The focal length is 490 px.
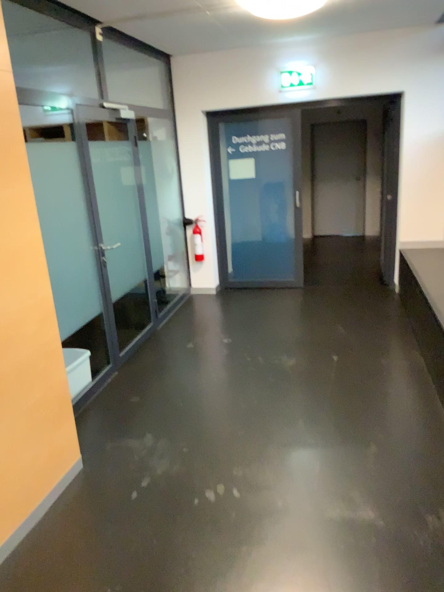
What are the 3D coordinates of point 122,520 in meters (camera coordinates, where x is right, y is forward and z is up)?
(-0.46, 2.29, -1.08)

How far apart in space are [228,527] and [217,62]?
170 inches

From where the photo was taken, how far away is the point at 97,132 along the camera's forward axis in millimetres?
3643

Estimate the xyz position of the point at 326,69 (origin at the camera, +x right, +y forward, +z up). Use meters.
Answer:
(1.00, 4.66, 2.10)

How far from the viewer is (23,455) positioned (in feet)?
7.24

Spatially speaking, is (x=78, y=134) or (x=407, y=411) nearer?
(x=407, y=411)

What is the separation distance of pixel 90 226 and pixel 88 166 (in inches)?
16.8

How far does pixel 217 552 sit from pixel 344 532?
56 cm

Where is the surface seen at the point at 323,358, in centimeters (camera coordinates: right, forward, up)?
(82, 388, -55)

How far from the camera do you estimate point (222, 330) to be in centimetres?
465

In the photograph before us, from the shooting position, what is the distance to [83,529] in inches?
88.5

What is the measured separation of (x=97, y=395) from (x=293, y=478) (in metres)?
1.64

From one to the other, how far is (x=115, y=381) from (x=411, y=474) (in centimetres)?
221

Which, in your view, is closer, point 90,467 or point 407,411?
point 90,467

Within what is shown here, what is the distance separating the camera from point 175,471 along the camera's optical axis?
2.62 metres

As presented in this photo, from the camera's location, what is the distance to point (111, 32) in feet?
13.2

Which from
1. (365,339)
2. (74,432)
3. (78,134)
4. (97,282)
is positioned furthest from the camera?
(365,339)

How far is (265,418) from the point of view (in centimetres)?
308

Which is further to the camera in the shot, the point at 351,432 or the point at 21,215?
the point at 351,432

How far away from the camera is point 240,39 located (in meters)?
4.49

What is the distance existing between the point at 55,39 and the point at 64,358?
2338mm

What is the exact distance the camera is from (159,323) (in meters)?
4.98

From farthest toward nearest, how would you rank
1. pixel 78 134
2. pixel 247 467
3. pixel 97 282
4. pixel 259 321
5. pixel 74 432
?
1. pixel 259 321
2. pixel 97 282
3. pixel 78 134
4. pixel 74 432
5. pixel 247 467
